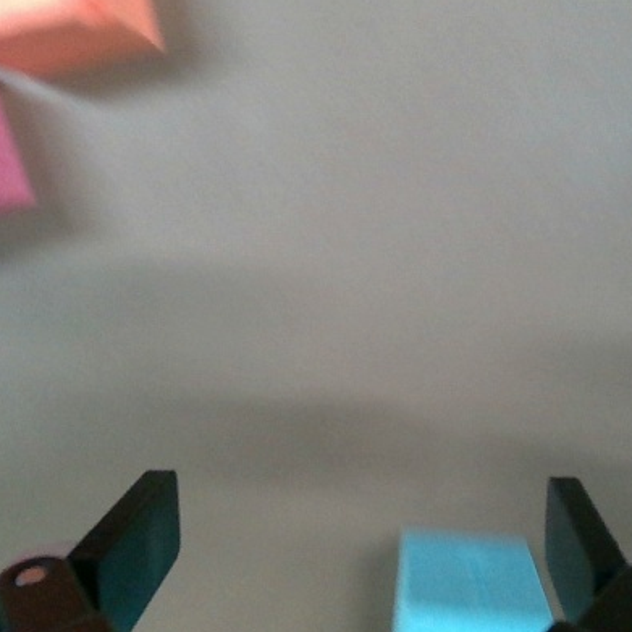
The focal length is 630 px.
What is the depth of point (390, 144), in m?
0.28
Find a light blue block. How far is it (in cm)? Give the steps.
Pixel: (471, 595)
Edges: (396, 591), (543, 591)
Size in pixels = 543 - 396 = 147 px
Actual size ≈ 6.3 cm
Distance from the camera = focal length · actual size / size in pixels = 630 · 6.3 / 147 = 27.0 cm
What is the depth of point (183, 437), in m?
0.29
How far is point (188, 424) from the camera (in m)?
0.29
